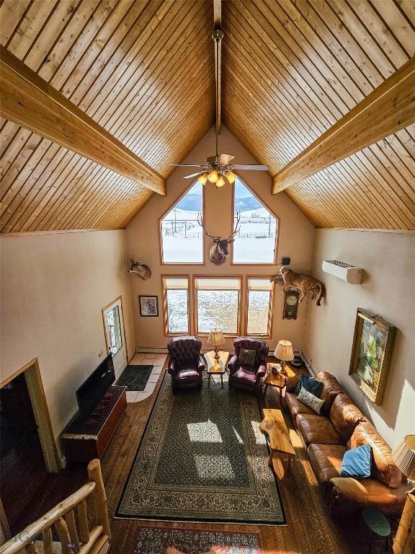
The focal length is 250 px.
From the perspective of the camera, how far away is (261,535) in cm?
324

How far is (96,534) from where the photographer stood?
2596 millimetres

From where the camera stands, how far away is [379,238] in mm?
4055

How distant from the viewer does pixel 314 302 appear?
6.77 meters

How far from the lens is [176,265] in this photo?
720 cm

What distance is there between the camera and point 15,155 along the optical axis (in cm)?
236

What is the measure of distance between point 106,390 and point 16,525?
6.93ft

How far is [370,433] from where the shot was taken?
374cm

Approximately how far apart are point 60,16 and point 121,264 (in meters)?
5.33

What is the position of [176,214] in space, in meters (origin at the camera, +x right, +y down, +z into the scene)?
(-0.86, -1.76, 6.98)

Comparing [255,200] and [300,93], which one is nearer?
[300,93]

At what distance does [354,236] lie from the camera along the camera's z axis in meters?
4.80

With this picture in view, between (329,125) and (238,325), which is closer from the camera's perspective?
(329,125)

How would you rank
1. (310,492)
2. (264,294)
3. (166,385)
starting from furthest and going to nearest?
1. (264,294)
2. (166,385)
3. (310,492)

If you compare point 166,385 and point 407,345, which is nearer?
point 407,345

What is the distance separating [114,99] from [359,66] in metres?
2.46

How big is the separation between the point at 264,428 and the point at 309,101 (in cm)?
496

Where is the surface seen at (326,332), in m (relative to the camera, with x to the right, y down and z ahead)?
(2.87, 1.35, 5.99)

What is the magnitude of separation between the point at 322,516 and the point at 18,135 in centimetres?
580

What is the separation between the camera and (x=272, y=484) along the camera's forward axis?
3.88m

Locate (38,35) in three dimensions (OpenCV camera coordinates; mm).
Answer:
(-1205, -1719, 1765)

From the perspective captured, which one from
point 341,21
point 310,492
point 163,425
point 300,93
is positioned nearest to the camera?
point 341,21

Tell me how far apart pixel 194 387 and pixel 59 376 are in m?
2.96
